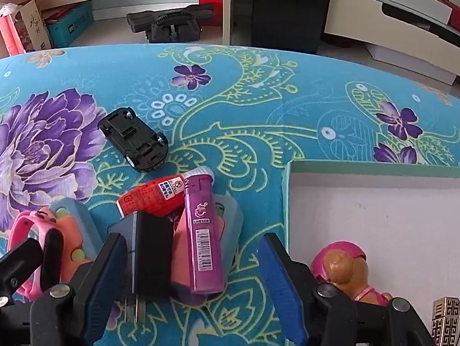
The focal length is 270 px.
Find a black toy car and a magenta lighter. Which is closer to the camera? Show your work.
Black toy car: at (144, 147), depth ≈ 21.5 cm
Magenta lighter: at (205, 248), depth ≈ 15.5 cm
Depths: 15.5 < 21.5
Closer: magenta lighter
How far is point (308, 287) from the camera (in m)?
0.08
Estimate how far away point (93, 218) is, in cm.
20.0
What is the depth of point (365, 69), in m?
0.29
